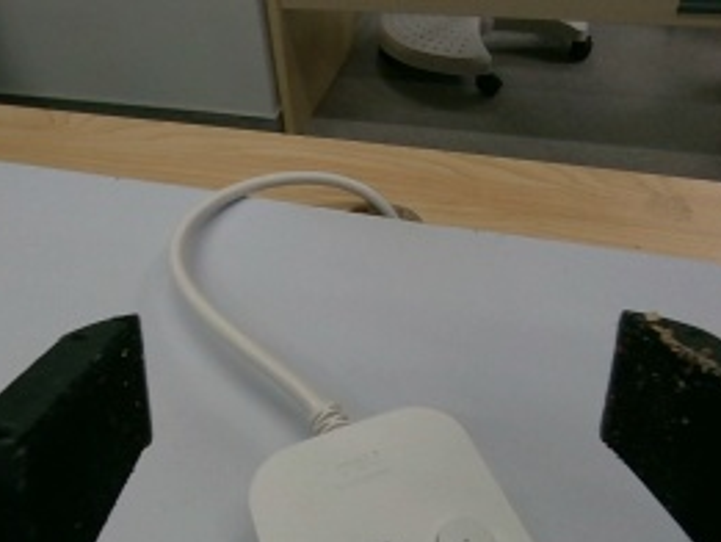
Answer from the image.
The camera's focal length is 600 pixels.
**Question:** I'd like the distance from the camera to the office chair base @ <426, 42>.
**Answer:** 63.8 inches

